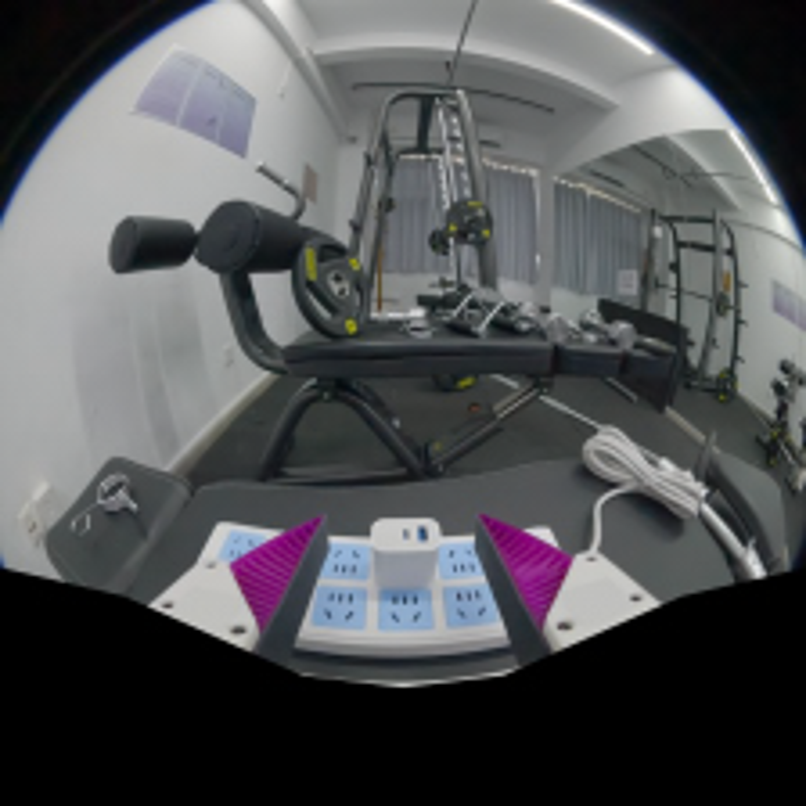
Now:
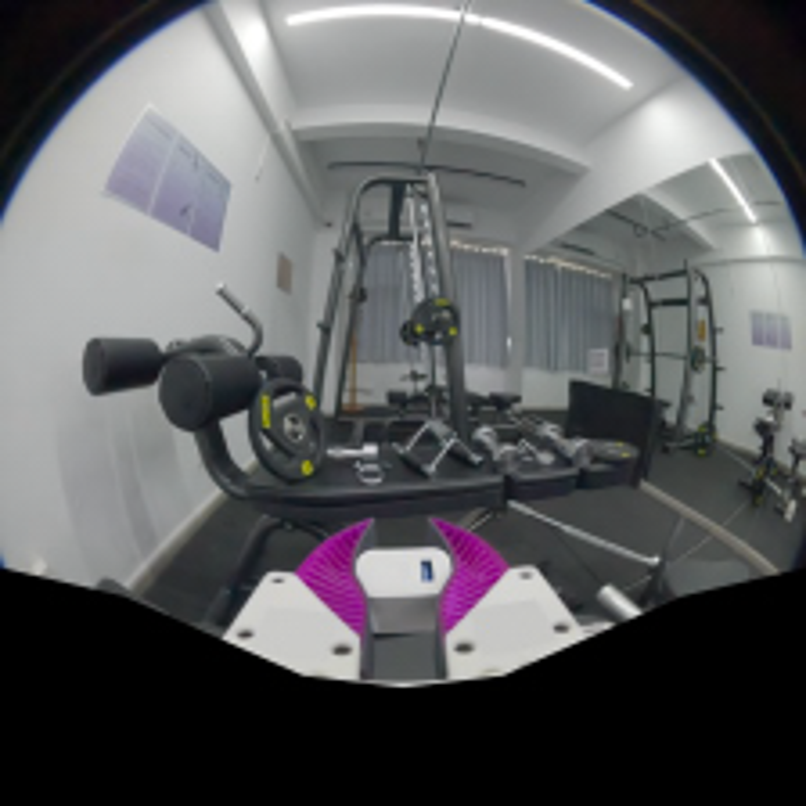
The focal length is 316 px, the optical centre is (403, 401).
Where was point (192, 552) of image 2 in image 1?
[216, 454]
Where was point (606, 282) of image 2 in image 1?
[635, 215]
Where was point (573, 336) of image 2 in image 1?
[602, 261]
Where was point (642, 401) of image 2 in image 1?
[670, 325]
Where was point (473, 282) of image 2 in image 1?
[502, 198]
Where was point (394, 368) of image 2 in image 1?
[421, 278]
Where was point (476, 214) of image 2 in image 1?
[505, 134]
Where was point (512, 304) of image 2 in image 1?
[542, 222]
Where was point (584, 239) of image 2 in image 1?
[614, 170]
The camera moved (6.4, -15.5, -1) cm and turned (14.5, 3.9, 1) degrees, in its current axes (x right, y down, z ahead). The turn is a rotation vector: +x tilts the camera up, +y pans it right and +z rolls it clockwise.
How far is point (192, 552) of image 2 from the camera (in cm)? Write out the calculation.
Same point in image 1: (216, 454)
Lens distortion: too large to triangulate
Depth by eye ≈ 108.9 cm
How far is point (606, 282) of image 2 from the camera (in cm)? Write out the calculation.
Same point in image 1: (635, 215)
Lens distortion: too large to triangulate
Depth by eye ≈ 446.8 cm
